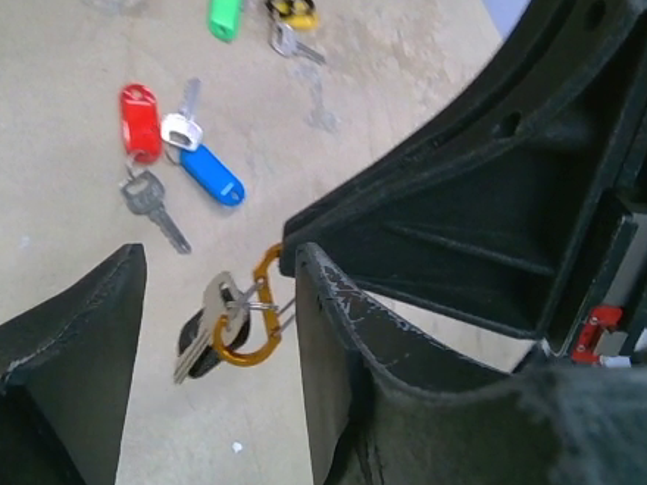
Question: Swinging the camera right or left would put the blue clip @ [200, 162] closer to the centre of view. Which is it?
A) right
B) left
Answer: B)

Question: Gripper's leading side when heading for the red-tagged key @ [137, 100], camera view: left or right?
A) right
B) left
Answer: B)

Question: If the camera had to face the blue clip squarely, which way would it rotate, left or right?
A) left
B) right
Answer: A)

